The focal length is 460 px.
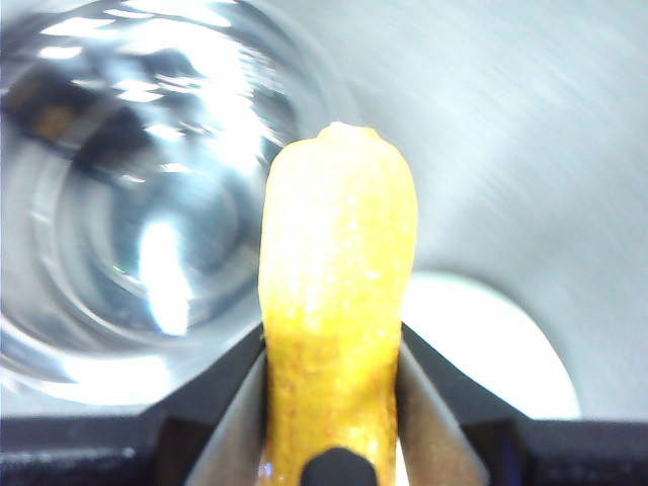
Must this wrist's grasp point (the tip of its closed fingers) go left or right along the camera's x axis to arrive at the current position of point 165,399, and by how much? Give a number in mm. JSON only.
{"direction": "left", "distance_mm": 31}

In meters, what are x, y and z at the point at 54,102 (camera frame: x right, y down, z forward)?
(-0.186, -0.093, 0.306)

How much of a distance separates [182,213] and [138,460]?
1.008ft

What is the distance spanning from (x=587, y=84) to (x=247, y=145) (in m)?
0.302

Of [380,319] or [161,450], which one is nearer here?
[161,450]

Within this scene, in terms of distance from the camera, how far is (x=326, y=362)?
0.100 m

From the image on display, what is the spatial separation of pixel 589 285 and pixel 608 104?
161 mm

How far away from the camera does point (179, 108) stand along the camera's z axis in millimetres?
337

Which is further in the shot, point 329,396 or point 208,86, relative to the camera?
point 208,86

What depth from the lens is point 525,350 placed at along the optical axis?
1.154ft

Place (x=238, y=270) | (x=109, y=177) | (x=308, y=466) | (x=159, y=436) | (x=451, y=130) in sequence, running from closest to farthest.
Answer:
(x=159, y=436) < (x=308, y=466) < (x=238, y=270) < (x=109, y=177) < (x=451, y=130)

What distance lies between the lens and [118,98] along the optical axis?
326 millimetres

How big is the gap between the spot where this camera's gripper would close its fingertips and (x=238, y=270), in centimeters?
19.8

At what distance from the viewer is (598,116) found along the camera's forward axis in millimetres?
399

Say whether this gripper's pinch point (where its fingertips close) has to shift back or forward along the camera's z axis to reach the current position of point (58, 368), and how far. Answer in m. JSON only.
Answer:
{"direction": "forward", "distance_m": 0.103}

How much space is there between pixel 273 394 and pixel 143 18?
274 millimetres

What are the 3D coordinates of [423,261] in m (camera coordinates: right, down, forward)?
(0.075, 0.017, 0.376)

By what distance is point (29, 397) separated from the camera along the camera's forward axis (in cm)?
35.6

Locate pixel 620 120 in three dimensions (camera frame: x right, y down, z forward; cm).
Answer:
(25.1, -10.5, 39.9)

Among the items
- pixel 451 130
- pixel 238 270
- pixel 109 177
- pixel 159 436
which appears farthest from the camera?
pixel 451 130

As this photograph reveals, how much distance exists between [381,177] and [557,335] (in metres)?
0.324

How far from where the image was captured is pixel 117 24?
29.2cm

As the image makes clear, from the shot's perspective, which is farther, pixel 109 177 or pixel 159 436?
pixel 109 177

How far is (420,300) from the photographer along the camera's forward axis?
357mm

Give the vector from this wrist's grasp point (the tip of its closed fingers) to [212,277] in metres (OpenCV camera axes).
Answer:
(-0.085, 0.000, 0.189)

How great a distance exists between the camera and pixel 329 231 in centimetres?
10.1

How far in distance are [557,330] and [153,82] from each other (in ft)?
1.182
